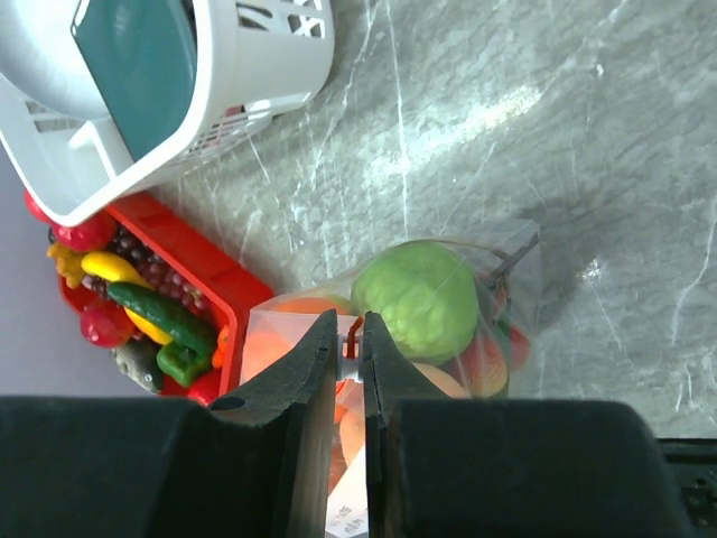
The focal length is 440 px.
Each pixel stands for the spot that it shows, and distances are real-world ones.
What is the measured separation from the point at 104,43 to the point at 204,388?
45.0 cm

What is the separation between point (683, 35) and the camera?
0.259 meters

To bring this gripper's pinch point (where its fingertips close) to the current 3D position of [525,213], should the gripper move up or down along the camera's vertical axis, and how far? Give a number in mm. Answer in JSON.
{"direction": "up", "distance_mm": 61}

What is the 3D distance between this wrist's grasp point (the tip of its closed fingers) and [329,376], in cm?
5.9

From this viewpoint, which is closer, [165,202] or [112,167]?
[112,167]

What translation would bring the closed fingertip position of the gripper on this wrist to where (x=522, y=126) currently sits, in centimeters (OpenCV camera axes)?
(12.2, -12.4, 17.8)

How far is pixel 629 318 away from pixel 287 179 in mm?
351

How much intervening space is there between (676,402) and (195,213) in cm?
57.2

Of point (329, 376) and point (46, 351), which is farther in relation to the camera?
point (46, 351)

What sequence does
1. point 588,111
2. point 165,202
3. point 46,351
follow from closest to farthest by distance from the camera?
1. point 588,111
2. point 165,202
3. point 46,351

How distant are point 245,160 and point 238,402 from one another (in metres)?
0.476

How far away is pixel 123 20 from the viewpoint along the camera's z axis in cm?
41.0

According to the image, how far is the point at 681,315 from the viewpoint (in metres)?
0.308

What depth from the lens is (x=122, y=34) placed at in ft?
1.376

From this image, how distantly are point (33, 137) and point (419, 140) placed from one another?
449 millimetres

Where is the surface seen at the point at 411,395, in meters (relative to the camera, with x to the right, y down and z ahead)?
(0.008, 0.023, 0.080)

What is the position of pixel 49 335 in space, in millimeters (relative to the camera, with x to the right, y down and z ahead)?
(-559, 121, 766)

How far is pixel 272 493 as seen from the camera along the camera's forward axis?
0.054 m

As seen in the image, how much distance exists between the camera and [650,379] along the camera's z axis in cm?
33.4

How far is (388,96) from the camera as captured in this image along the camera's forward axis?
38.2cm

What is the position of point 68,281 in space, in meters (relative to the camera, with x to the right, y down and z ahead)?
(-0.478, 0.024, 0.698)

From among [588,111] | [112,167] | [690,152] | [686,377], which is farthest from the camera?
[112,167]

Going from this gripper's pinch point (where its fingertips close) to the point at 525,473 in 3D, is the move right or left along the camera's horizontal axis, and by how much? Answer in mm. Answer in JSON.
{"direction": "right", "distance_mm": 16}

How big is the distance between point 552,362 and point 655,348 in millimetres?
79

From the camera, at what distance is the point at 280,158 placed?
1.571 ft

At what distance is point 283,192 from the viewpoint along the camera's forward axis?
19.38 inches

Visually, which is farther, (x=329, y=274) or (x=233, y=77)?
(x=329, y=274)
